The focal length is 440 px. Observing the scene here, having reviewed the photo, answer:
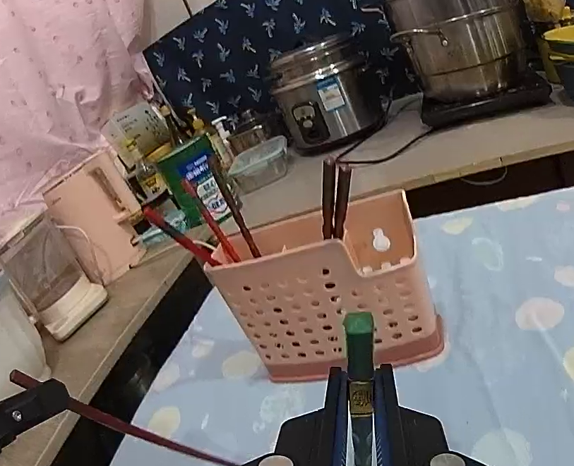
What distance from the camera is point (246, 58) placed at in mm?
1291

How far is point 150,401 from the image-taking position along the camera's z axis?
1.666 ft

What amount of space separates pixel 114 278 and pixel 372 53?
35.68 inches

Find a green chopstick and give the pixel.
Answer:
(355, 433)

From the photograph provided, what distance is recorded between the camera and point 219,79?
4.460 feet

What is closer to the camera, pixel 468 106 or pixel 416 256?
pixel 416 256

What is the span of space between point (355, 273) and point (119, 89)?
3.996 feet

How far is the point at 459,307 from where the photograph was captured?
0.414m

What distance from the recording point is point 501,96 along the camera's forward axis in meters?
0.767

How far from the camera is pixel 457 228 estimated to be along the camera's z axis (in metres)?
0.543

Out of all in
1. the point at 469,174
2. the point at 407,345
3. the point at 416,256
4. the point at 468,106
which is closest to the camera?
the point at 416,256

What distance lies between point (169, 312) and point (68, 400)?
29.19 inches

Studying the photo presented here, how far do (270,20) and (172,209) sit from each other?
617 mm

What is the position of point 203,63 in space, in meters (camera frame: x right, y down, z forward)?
(-0.285, -0.551, 1.337)

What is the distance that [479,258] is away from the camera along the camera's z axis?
0.470m

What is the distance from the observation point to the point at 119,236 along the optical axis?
875mm

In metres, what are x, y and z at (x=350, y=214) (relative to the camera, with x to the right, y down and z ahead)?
(0.057, -0.017, 0.393)

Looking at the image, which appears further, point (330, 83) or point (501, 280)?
point (330, 83)
